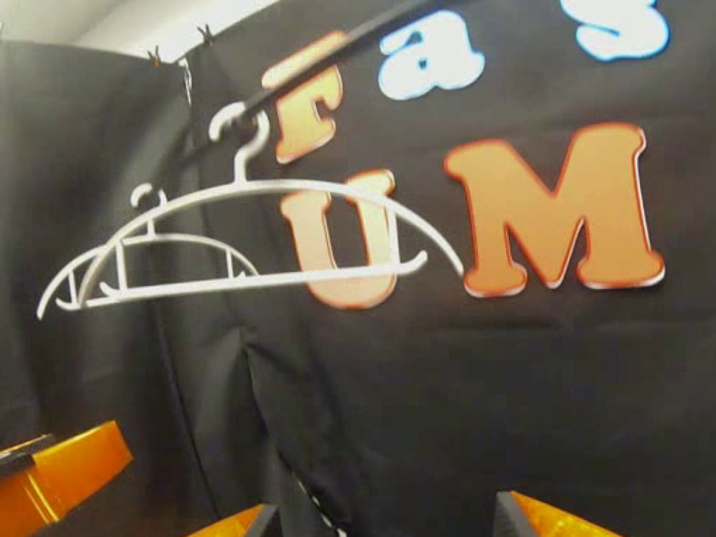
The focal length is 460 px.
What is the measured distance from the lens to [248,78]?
3.857 feet

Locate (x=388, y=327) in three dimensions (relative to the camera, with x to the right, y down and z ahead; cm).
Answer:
(6.7, 14.9, 98.9)

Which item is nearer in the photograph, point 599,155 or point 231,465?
point 599,155

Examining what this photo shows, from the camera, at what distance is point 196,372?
113.3cm

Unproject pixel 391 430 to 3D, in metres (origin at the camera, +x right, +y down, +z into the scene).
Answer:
(0.077, 0.434, 0.999)

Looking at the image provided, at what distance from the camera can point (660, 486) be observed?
648 millimetres

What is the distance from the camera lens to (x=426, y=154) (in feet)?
2.961

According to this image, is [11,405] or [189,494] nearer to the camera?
[11,405]

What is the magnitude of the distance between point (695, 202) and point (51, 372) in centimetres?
136.5

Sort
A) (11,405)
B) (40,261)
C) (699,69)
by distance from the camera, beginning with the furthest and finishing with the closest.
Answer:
(40,261) → (11,405) → (699,69)

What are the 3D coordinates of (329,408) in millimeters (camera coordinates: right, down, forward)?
(-77, 406, 1106)

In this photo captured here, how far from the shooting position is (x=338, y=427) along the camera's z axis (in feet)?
3.585

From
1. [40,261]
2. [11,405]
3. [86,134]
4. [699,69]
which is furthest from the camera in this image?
[86,134]

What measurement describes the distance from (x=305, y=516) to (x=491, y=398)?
0.691 m

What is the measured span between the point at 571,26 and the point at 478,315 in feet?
2.326

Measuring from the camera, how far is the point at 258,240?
1187 millimetres

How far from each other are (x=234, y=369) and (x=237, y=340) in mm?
97

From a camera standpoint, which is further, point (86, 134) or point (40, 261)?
point (86, 134)

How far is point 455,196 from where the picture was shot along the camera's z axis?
0.872 m

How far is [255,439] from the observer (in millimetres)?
1178

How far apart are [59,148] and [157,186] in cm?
31.6

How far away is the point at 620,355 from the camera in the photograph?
71.6 cm

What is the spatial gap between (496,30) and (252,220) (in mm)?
808
